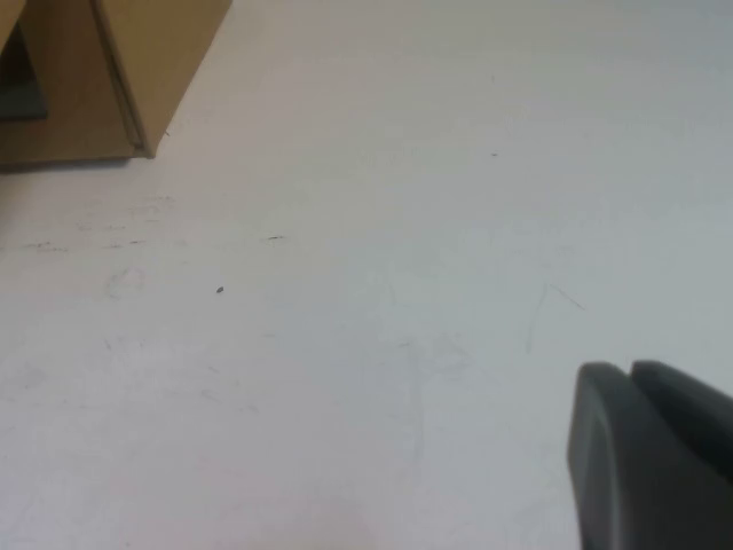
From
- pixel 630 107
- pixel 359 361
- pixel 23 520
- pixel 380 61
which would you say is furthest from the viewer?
pixel 380 61

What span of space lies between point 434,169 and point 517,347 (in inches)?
5.69

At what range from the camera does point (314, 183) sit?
397 mm

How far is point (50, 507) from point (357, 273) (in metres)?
0.16

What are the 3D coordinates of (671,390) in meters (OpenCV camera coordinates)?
(0.044, 0.015, 0.099)

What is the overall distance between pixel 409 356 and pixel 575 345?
69mm

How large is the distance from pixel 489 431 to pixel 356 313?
8.4cm

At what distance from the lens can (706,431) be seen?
0.285 feet

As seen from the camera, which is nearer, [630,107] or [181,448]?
[181,448]

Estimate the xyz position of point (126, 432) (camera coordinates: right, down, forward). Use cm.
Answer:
(-9.0, 5.9, 27.3)

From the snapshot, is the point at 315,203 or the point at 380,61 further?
the point at 380,61

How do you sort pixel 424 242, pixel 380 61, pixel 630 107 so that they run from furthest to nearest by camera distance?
pixel 380 61
pixel 630 107
pixel 424 242

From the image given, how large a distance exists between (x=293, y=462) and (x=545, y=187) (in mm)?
211

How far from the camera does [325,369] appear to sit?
29.0cm

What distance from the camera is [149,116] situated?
16.49 inches

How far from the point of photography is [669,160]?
0.39m

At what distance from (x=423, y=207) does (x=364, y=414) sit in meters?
0.14

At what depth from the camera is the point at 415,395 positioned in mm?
276

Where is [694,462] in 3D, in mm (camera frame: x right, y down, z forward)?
(36, 19, 74)

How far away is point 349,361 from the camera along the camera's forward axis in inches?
11.51

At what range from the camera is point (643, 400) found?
0.09 metres

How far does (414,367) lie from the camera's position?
0.944 ft

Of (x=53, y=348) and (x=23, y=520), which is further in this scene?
(x=53, y=348)
